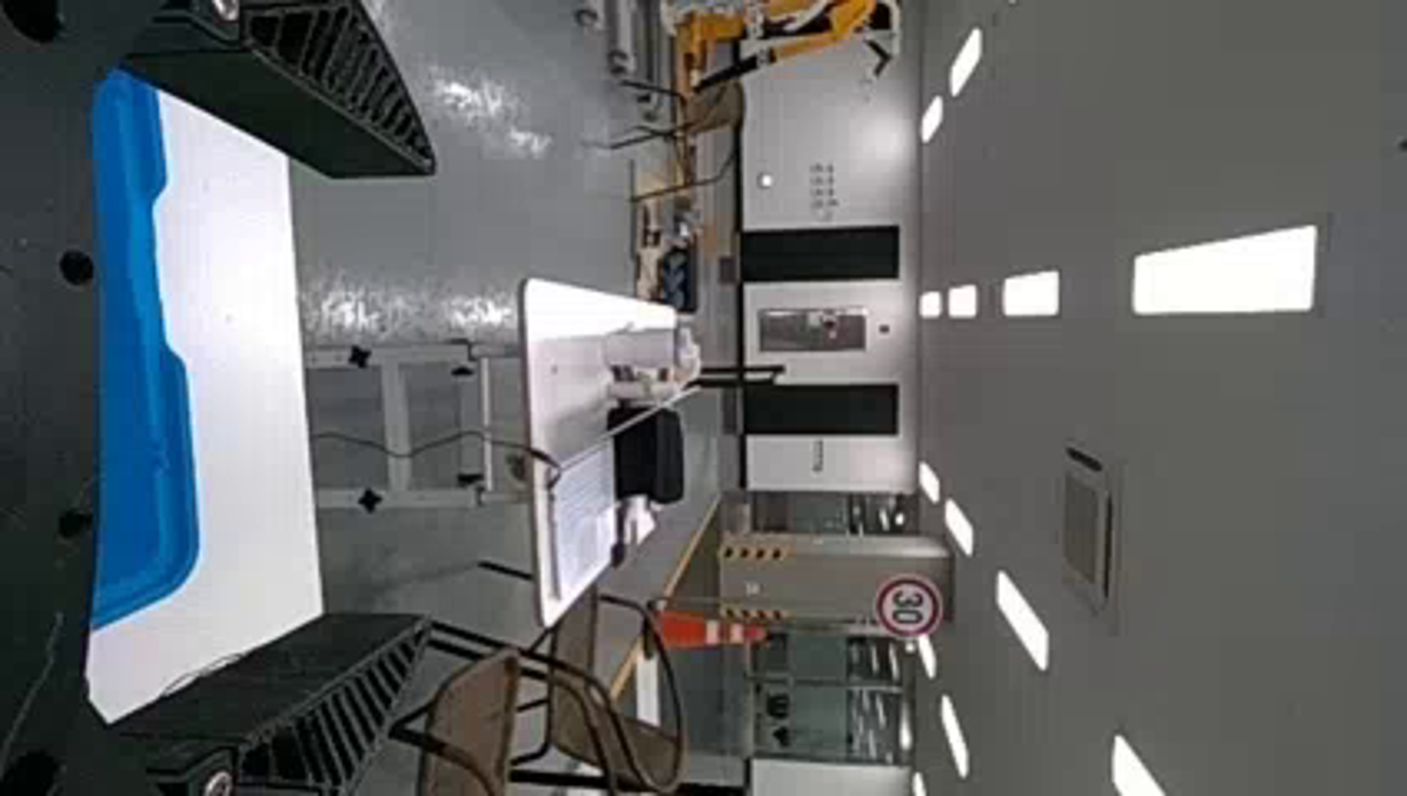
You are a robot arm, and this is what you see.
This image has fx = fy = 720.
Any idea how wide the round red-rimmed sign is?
roughly 43 cm

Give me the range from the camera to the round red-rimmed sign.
roughly 488 cm

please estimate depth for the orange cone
roughly 488 cm

